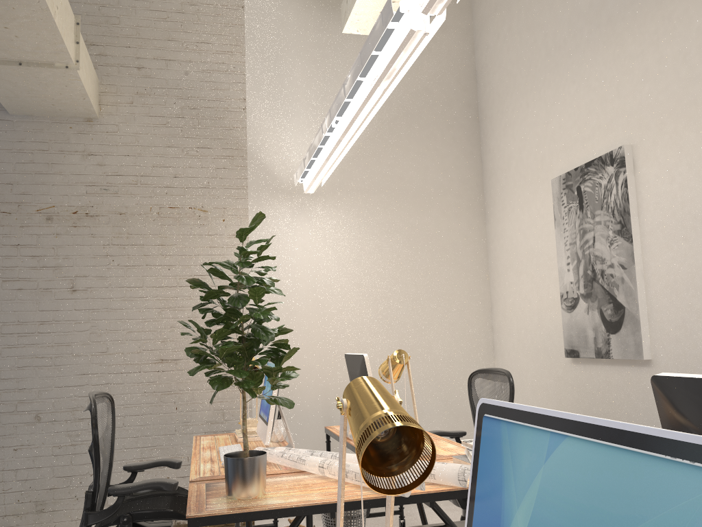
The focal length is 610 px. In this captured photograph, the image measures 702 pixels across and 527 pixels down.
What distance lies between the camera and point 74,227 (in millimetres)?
4349

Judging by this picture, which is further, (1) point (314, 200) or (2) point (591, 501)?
(1) point (314, 200)

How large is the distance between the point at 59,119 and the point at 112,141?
388mm

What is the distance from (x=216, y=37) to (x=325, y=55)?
0.87 metres

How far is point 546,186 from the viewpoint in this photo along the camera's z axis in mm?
4216

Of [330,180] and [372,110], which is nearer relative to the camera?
[372,110]

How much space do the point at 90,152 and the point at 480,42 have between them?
3283 millimetres

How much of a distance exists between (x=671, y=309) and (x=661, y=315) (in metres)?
0.08

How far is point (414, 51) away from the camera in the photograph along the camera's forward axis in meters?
2.34

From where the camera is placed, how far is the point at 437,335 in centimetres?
490

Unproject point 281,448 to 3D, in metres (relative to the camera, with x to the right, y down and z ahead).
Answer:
(-0.33, 0.84, 2.90)

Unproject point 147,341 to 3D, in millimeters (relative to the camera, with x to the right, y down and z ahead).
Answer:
(-1467, 492, 4371)

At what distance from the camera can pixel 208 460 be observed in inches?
118

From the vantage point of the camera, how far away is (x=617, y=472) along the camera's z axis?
1.88 ft

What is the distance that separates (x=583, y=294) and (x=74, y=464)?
3.56 metres

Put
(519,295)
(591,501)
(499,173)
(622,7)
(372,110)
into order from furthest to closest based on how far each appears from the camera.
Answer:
(499,173) > (519,295) > (622,7) > (372,110) > (591,501)

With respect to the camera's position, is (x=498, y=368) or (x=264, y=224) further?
(x=264, y=224)

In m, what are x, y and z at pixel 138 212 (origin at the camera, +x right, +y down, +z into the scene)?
(-1.56, -0.44, 4.46)

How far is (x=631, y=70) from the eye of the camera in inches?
133

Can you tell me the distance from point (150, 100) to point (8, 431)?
2545 millimetres

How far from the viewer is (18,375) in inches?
163

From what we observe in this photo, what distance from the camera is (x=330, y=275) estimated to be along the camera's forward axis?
4.75 meters

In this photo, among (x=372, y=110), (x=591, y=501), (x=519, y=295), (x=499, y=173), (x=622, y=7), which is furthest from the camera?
(x=499, y=173)
